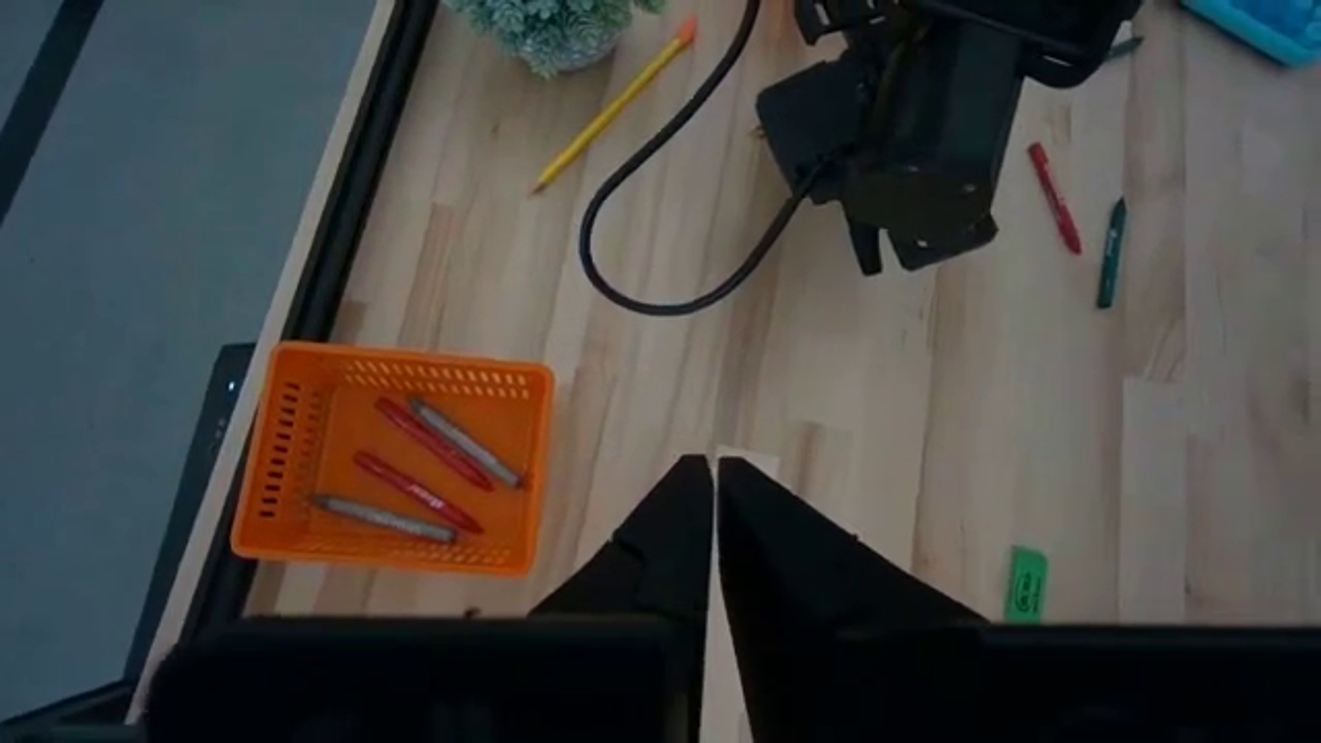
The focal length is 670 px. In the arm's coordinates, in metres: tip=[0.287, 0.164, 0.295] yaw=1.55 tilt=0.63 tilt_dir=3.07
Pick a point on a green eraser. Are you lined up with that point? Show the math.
Green eraser: pixel (1024, 601)
Going straight down, the gripper lands at: (665, 547)
Offset right in the picture ≈ 0.228 m
Offset up in the picture ≈ -0.033 m
Picture right, in the arm's axes = (cos(yaw), sin(yaw)) = (cos(1.55), sin(1.55)) = (0.021, 1.000)
Picture up, in the arm's axes = (-sin(yaw), cos(yaw)) = (-1.000, 0.021)
Move = offset right × picture right + offset up × picture up = 0.228 × (0.021, 1.000) + (-0.033) × (-1.000, 0.021) = (0.038, 0.227) m
Goal = tip + move = (0.287, 0.164) + (0.038, 0.227) = (0.325, 0.391) m
Length of the move = √(0.038² + 0.227²) = 0.230 m
Lined up (within 0.02 m)? 0.230 ≥ 0.02, so no
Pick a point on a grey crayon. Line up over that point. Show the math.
Grey crayon: pixel (424, 411)
Going straight down, the gripper lands at: (665, 547)
Offset right in the picture ≈ -0.146 m
Offset up in the picture ≈ 0.079 m
Picture right, in the arm's axes = (cos(yaw), sin(yaw)) = (cos(1.55), sin(1.55)) = (0.021, 1.000)
Picture up, in the arm's axes = (-sin(yaw), cos(yaw)) = (-1.000, 0.021)
Move = offset right × picture right + offset up × picture up = -0.146 × (0.021, 1.000) + 0.079 × (-1.000, 0.021) = (-0.082, -0.144) m
Goal = tip + move = (0.287, 0.164) + (-0.082, -0.144) = (0.205, 0.020) m
Length of the move = √((-0.082)² + (-0.144)²) = 0.166 m
Lined up to begin with (within 0.02 m)? 0.166 ≥ 0.02, so no
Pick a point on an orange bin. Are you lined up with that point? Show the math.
Orange bin: pixel (323, 422)
Going straight down, the gripper lands at: (665, 547)
Offset right in the picture ≈ -0.205 m
Offset up in the picture ≈ 0.072 m
Picture right, in the arm's axes = (cos(yaw), sin(yaw)) = (cos(1.55), sin(1.55)) = (0.021, 1.000)
Picture up, in the arm's axes = (-sin(yaw), cos(yaw)) = (-1.000, 0.021)
Move = offset right × picture right + offset up × picture up = -0.205 × (0.021, 1.000) + 0.072 × (-1.000, 0.021) = (-0.076, -0.203) m
Goal = tip + move = (0.287, 0.164) + (-0.076, -0.203) = (0.211, -0.039) m
Length of the move = √((-0.076)² + (-0.203)²) = 0.217 m
Lined up (within 0.02 m)? 0.217 ≥ 0.02, so no
